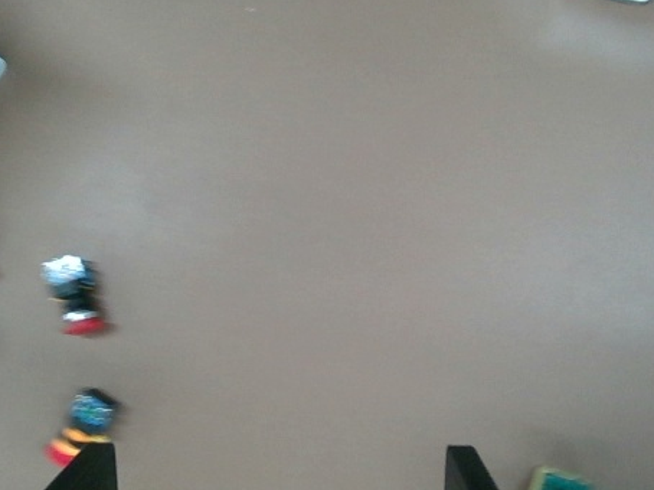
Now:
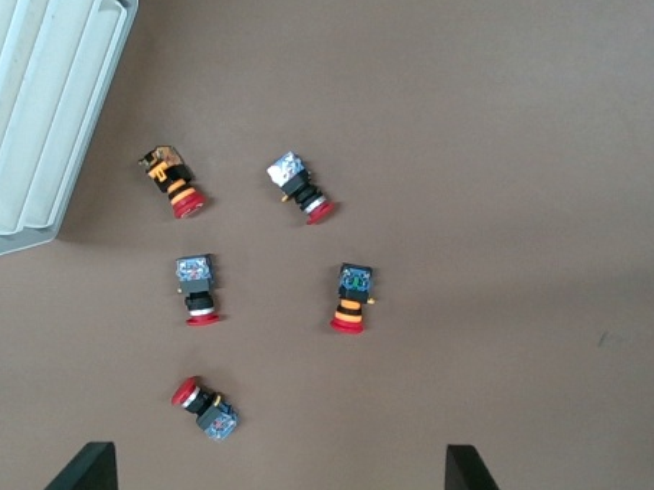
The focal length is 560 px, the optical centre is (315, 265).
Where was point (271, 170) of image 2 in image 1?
[47, 266]
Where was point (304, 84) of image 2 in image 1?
[125, 197]
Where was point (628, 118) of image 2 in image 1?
[432, 350]
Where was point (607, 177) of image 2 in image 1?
[393, 403]
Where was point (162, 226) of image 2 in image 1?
out of view
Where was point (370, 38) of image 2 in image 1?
[203, 178]
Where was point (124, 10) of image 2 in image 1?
out of view
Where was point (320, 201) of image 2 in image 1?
[88, 315]
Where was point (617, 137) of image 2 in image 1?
[415, 365]
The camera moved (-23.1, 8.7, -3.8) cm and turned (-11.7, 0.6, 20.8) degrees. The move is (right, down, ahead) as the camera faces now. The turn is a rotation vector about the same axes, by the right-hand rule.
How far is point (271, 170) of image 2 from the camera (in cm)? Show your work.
Same point in image 1: (47, 266)
Lens distortion: small
Corrected for the turn = (47, 266) rotated by (11.7, -0.6, -20.8) degrees = (36, 251)
Shift in x = 36 - 271 = -235 px
Pixels from centre = 36 - 315 = -279 px
Depth = (focal length * move right - pixels from centre * move ahead) / shift = (560 * (-23.1) - (-279) * (-3.8)) / (-235) = (-12936 - 1060.2) / (-235) = -13996.2 / (-235) = 59.6 cm
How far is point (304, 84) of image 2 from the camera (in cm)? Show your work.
Same point in image 1: (125, 197)
Lens distortion: small
Corrected for the turn = (125, 197) rotated by (11.7, -0.6, -20.8) degrees = (79, 156)
Shift in x = 79 - 304 = -225 px
Pixels from centre = 79 - 315 = -236 px
Depth = (focal length * move right - pixels from centre * move ahead) / shift = (560 * (-23.1) - (-236) * (-3.8)) / (-225) = (-12936 - 896.8) / (-225) = -13832.8 / (-225) = 61.5 cm
